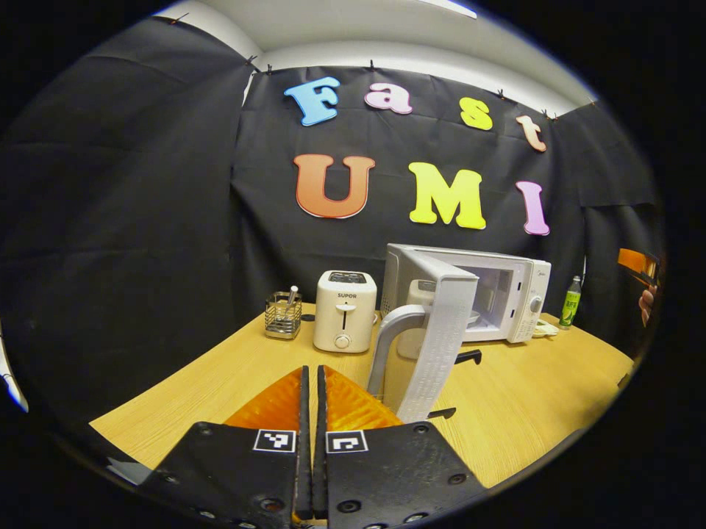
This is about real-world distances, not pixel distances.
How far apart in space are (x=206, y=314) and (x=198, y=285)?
13.1 cm

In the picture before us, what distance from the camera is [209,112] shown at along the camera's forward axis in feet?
1.963

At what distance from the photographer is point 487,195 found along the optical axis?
0.880 meters

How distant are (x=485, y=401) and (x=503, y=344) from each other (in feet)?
0.942

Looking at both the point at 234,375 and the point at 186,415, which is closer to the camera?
the point at 186,415

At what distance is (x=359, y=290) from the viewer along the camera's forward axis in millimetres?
453

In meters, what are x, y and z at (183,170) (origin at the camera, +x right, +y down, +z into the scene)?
(-0.555, -0.369, 0.578)

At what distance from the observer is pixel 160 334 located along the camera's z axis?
0.551 metres

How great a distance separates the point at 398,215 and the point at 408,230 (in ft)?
0.249

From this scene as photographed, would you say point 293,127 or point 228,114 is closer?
point 228,114

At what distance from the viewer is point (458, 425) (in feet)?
0.783

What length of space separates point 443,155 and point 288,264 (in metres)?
0.851

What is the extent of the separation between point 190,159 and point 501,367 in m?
1.134

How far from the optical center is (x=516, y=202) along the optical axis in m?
0.869

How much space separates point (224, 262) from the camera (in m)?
0.795

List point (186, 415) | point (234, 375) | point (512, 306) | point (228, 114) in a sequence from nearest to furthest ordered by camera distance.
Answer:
point (186, 415)
point (234, 375)
point (512, 306)
point (228, 114)

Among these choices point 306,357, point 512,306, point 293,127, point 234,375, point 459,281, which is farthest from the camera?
point 293,127

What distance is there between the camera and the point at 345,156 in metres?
0.878

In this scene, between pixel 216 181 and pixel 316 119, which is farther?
pixel 316 119

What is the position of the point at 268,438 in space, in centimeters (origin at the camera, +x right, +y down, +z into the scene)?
(-2.7, 7.1, 5.8)

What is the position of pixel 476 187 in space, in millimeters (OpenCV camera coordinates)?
(549, -375, 878)

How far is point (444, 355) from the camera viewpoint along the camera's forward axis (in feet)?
0.497

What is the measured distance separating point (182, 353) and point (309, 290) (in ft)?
1.862
